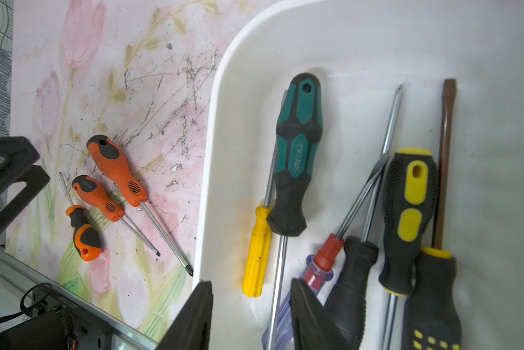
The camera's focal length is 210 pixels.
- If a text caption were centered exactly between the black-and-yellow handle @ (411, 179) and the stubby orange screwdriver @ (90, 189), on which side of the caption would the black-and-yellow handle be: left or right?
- Right.
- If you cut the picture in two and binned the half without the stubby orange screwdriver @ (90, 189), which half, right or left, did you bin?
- Right.
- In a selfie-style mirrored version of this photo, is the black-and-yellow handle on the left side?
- Yes.
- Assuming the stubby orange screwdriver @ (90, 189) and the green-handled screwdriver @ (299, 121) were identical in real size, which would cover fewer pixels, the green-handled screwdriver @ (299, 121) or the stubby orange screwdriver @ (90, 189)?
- The stubby orange screwdriver.
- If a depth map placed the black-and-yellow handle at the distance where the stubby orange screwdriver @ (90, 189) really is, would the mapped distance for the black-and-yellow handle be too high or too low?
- Too high.
